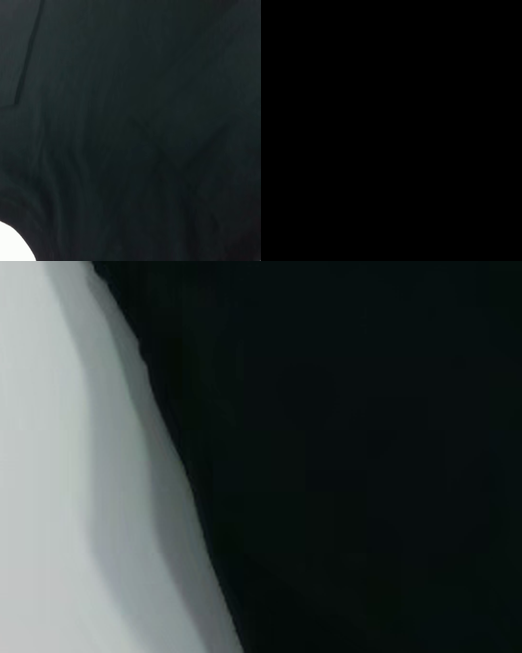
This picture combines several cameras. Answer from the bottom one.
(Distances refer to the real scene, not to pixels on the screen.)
Tell me the distance between the spot at 20,306 and the spot at 83,308.
Answer:
0.6 in
Please verify whether the lens is less than 5.4 in from the spot at 62,407. True or false?
Answer:
false
Along the viewing direction, how far away is the spot at 20,306?
Answer:
11.3 in
What's the camera depth reading for the spot at 39,376?
Answer:
11.0 in
Tell me how far into the scene the spot at 83,308 sits, measured from the camera.
Answer:
11.7 in
Q: distance between the spot at 39,376 and the spot at 62,407?
Answer:
0.4 in
